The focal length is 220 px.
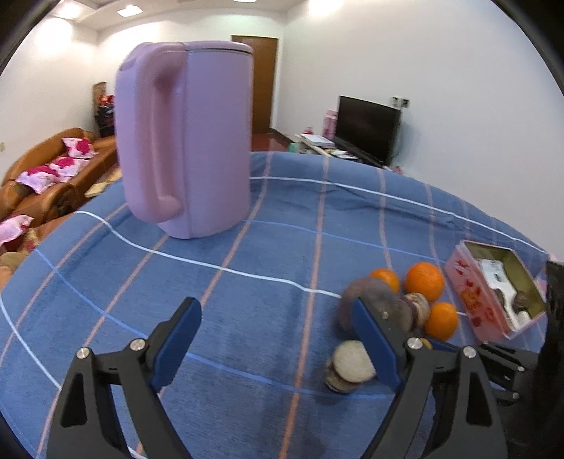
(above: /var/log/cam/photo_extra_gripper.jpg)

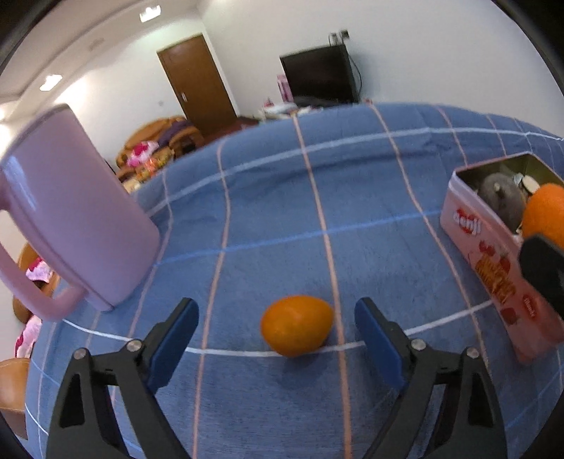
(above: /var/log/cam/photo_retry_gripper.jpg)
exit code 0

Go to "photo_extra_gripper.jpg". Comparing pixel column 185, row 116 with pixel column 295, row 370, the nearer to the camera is pixel column 295, row 370.
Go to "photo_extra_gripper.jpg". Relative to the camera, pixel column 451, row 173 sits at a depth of 97.6 cm.
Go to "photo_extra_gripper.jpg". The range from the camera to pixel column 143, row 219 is 16.1 cm.
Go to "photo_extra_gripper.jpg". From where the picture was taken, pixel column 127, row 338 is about 13.4 cm away.
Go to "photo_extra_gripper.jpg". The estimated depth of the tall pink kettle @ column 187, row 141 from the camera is 17.3 cm.
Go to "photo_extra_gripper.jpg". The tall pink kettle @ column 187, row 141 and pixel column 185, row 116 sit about 2.5 cm from each other.
